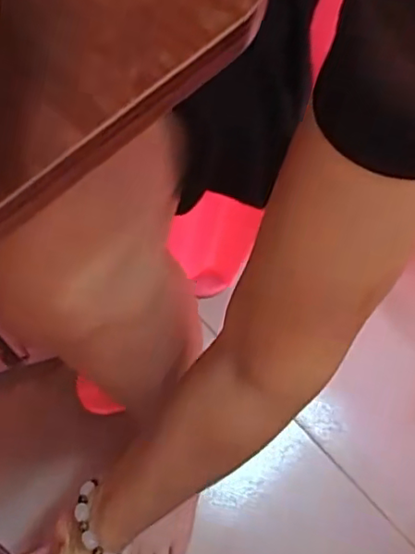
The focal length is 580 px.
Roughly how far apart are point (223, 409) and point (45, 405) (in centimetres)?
39.0

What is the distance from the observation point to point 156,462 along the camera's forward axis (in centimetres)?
35.8

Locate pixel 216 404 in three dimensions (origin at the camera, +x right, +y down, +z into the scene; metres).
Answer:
(0.003, 0.072, 0.322)

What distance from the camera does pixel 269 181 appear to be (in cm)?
36.5

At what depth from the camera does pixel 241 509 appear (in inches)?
24.25

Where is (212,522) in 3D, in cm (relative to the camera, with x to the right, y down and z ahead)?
(0.2, 26.5, 61.3)

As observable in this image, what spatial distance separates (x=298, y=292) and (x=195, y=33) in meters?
0.129

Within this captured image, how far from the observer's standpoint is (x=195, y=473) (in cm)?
34.7

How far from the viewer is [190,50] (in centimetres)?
16.0

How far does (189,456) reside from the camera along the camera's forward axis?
34.3 cm

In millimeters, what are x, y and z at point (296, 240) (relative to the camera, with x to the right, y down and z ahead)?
(35, -14, 248)

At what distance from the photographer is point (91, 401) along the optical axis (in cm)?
60.7

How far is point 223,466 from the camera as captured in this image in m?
0.336

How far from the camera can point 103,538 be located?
1.339 ft
